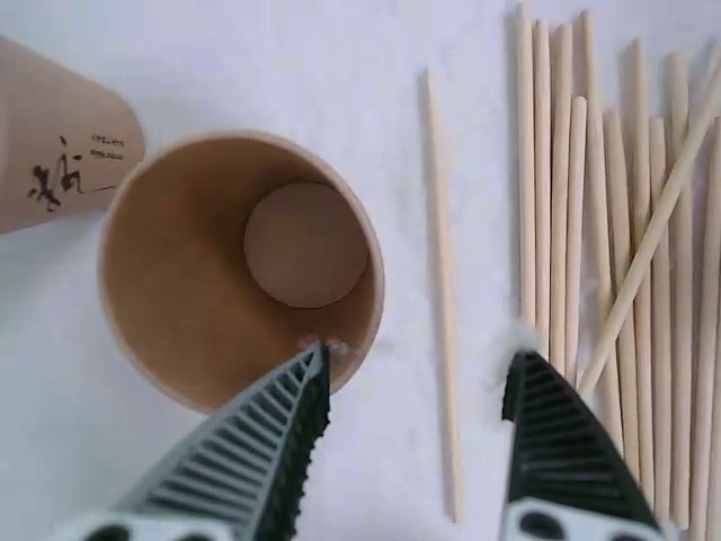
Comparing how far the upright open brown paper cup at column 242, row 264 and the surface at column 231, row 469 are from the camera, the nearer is the surface at column 231, row 469.
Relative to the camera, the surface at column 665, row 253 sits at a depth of 199 millimeters.
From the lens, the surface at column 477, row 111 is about 201 millimeters away.
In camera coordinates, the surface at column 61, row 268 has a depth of 229 millimeters.
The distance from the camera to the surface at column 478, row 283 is 210 millimeters.
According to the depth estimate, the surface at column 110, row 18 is 211 millimeters from the camera.
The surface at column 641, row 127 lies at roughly 194 millimeters from the camera.
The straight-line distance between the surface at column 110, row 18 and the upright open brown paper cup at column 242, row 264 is 115 millimeters.
